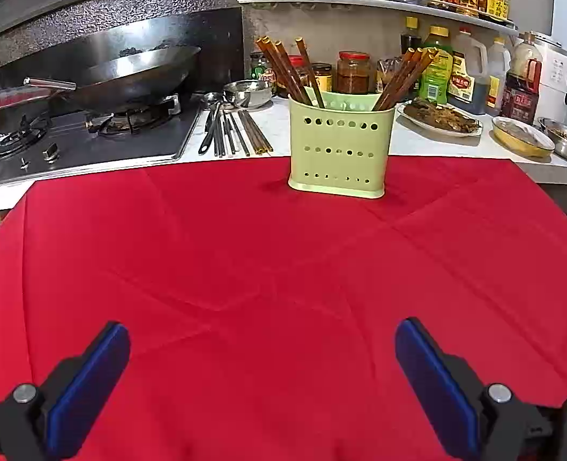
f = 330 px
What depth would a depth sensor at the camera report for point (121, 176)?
52.4 centimeters
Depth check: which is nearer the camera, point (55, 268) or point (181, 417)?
point (181, 417)
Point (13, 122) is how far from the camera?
83.6 centimeters
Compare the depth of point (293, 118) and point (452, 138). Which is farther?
point (452, 138)
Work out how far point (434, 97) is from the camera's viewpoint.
86.0 centimeters
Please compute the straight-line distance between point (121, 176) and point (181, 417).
43.7 centimeters
